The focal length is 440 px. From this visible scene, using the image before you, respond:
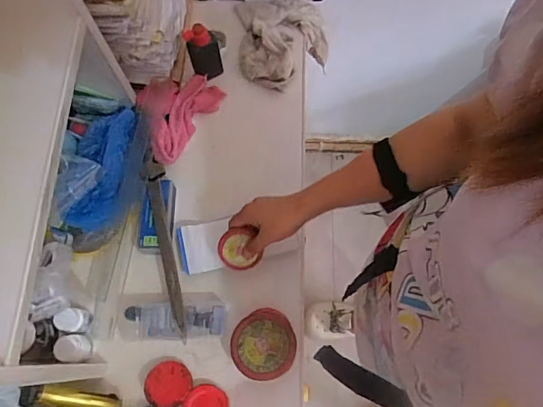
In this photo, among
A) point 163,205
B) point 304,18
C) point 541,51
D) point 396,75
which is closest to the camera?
point 541,51

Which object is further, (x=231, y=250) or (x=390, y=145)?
(x=231, y=250)

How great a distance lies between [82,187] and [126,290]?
166mm

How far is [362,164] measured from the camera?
529 millimetres

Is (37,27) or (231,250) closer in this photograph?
(37,27)

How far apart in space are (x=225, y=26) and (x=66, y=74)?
0.346 metres

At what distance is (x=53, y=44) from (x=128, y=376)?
44.6 centimetres

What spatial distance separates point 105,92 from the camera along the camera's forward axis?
2.215 feet

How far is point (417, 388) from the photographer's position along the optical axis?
1.339ft

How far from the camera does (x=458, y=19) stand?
96.1 cm

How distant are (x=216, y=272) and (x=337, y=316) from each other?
2.297 ft

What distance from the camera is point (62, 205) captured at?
640mm

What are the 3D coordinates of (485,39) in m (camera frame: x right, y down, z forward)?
(0.488, -0.375, 1.006)

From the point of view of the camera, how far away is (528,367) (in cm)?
23.6

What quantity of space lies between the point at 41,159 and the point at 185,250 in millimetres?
229

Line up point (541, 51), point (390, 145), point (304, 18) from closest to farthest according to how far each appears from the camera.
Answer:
point (541, 51)
point (390, 145)
point (304, 18)

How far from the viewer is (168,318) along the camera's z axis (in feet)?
2.032

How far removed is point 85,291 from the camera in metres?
0.646

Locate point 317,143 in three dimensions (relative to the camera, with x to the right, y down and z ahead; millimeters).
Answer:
(153, -202, 1480)

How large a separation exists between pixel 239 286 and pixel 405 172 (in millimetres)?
303

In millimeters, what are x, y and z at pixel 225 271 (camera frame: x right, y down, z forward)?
(-69, 101, 658)

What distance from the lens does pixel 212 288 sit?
65.3cm

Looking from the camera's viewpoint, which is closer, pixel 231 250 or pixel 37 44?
pixel 37 44
